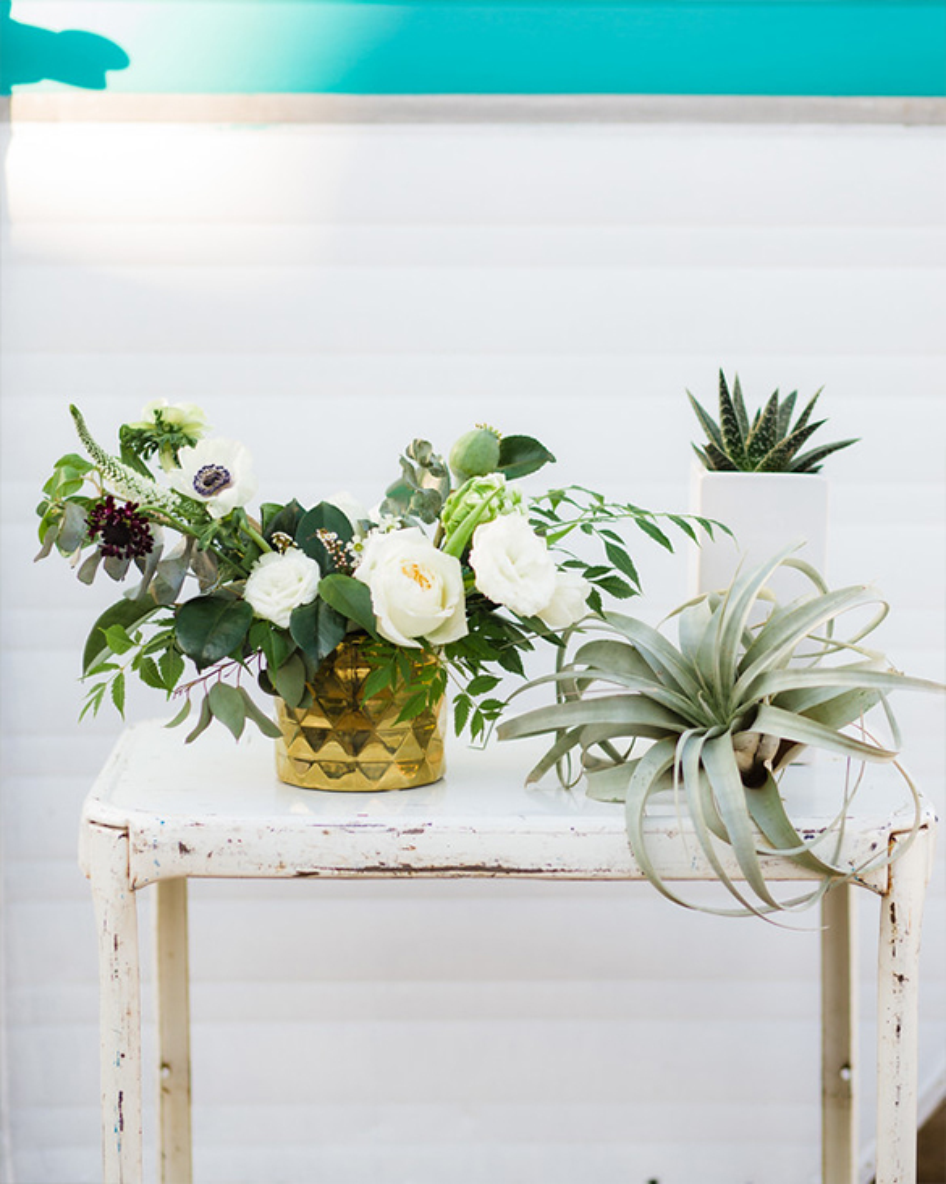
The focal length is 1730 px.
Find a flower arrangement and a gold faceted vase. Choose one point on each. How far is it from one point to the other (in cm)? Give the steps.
Flower arrangement: at (324, 570), depth: about 123.8 cm
Gold faceted vase: at (358, 733), depth: about 126.4 cm
Gap in the image plane: about 12.1 cm
Depth gap = 126.4 - 123.8 = 2.6 cm
Total distance = sqrt(gap in the image plane^2 + depth gap^2) = sqrt(12.1^2 + 2.6^2) = 12.4 cm
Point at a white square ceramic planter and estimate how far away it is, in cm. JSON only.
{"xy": [760, 524], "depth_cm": 134.1}
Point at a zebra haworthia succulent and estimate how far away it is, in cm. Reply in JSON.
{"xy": [760, 434], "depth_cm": 135.4}
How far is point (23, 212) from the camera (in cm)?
162.0
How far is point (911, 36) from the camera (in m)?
1.61
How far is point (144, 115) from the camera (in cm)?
161.3
